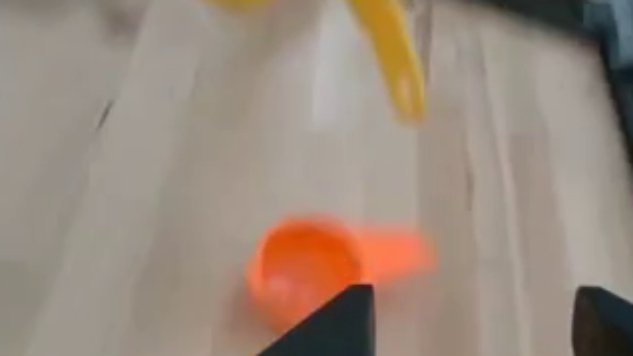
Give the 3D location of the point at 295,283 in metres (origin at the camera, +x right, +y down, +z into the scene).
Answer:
(-0.012, 0.070, 0.427)

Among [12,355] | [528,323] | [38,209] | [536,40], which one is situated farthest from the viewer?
[536,40]

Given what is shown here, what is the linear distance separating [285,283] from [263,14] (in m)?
0.263

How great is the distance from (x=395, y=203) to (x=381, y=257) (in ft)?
0.298

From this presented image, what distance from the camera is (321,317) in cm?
8.8

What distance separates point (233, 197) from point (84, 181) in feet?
0.313

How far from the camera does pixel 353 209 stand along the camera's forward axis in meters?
0.490

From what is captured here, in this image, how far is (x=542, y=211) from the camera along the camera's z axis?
55.3 cm

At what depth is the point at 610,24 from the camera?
0.728m

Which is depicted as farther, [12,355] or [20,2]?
[20,2]

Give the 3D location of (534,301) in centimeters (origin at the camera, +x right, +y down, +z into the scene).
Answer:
(17.5, 9.9, 49.3)

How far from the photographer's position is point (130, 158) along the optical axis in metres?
0.455

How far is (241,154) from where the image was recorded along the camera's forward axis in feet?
1.594

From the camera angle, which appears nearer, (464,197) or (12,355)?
(12,355)

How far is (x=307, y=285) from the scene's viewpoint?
42.9 cm

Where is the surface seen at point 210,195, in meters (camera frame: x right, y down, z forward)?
(-0.071, 0.013, 0.457)

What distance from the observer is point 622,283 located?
533mm

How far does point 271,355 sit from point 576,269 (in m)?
0.508

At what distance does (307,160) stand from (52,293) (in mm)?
201

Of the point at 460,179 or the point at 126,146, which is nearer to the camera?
the point at 126,146

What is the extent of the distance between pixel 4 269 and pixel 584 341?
365mm

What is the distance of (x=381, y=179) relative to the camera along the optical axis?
51.5 centimetres

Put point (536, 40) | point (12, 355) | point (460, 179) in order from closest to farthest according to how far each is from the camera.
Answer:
point (12, 355) → point (460, 179) → point (536, 40)
